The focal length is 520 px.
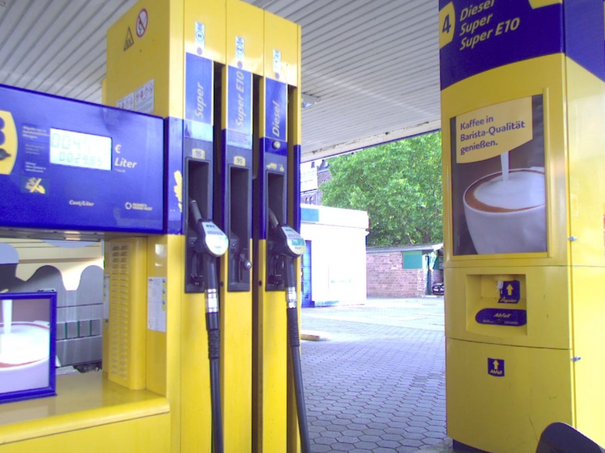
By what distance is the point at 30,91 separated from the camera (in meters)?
1.18

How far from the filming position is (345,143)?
1371 cm

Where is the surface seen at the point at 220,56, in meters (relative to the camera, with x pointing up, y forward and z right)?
(0.45, 1.44, -0.23)

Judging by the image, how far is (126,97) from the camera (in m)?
1.38

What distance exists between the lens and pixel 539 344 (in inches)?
451

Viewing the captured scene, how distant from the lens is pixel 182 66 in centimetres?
170

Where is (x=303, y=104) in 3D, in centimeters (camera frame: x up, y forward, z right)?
(40, 179, 0)

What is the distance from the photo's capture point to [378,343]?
35.1 ft

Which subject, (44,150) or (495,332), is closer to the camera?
(44,150)

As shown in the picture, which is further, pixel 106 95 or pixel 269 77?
pixel 269 77

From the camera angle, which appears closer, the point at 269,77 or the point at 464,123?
the point at 269,77

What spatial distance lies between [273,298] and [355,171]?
3098 centimetres

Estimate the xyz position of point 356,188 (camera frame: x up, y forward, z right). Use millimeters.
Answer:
(2619, 38089, 3833)

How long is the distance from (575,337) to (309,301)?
12.0 m

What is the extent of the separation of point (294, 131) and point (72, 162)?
945 millimetres

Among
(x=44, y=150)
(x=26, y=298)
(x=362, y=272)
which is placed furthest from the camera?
(x=362, y=272)

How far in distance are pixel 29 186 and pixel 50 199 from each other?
9.1 inches

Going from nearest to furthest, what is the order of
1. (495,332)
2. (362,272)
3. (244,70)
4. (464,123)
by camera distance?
(244,70) < (464,123) < (495,332) < (362,272)

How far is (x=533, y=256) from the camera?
11.3 ft

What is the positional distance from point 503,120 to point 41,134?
3.16 m

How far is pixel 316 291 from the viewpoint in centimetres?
2351

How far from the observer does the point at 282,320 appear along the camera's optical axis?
35.6ft

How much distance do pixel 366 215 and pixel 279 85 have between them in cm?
2460
